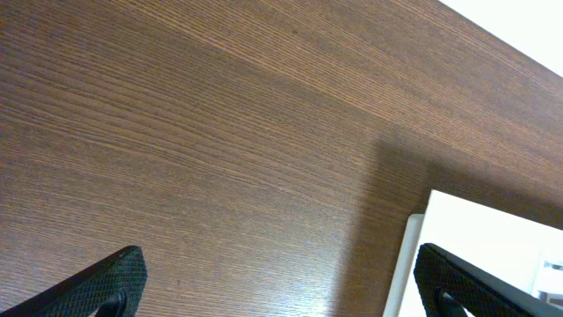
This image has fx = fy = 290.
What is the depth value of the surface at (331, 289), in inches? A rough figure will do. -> 11 inches
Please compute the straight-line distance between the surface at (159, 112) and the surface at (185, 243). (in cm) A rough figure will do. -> 11 centimetres
